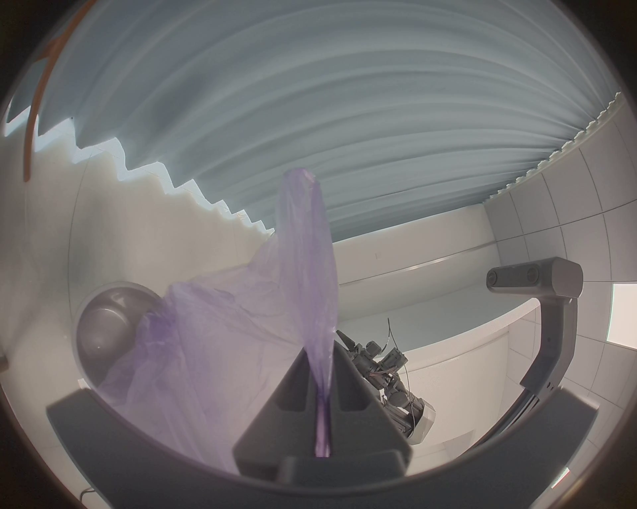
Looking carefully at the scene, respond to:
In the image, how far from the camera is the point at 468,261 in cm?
194.9

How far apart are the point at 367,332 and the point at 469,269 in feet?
5.841

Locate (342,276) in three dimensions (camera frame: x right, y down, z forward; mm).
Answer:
(311, 272, 2178)

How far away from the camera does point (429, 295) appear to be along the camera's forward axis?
2041mm

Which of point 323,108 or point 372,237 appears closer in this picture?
point 323,108

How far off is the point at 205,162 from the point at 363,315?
2.236 metres

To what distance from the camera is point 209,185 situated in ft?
2.076

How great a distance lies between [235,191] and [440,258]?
2.428 metres

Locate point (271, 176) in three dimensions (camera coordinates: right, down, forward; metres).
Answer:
(-0.194, -0.327, 0.663)

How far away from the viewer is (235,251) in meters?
0.903

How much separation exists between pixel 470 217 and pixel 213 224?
293.8cm

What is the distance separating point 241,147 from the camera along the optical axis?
1.520 feet

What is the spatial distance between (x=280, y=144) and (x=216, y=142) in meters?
0.231

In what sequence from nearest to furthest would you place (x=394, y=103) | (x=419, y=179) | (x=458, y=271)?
(x=394, y=103), (x=419, y=179), (x=458, y=271)

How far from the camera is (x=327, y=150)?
0.601 metres

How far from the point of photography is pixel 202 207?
0.717 m

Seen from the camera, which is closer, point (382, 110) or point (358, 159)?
point (382, 110)

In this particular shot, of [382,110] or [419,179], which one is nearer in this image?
[382,110]

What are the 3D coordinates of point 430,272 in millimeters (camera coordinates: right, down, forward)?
(1484, 239, 2037)

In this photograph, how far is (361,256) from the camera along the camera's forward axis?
7.068 feet

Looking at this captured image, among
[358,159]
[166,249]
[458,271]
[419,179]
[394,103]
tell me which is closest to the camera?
[394,103]

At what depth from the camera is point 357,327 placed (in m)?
1.811

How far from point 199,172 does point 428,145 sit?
3.146 ft
